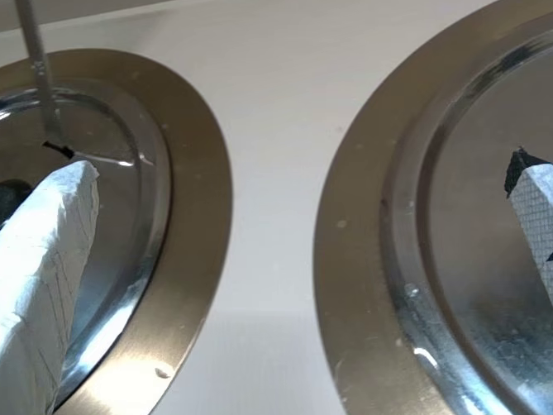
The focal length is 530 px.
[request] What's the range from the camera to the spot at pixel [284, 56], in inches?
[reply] 11.5 in.
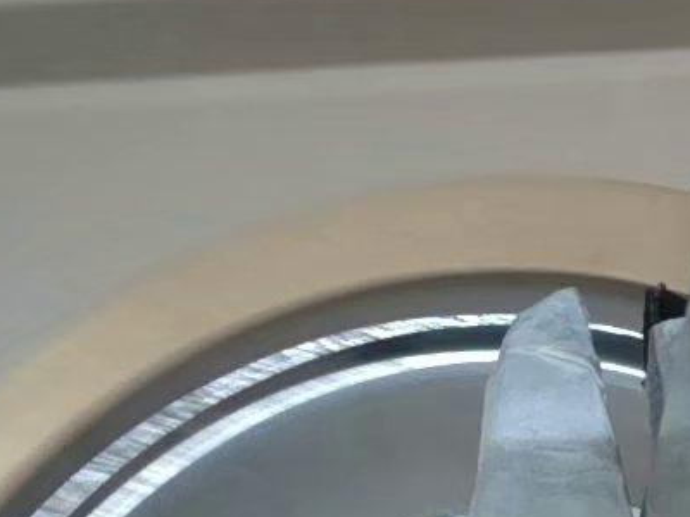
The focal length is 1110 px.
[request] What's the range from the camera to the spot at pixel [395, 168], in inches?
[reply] 10.5 in.
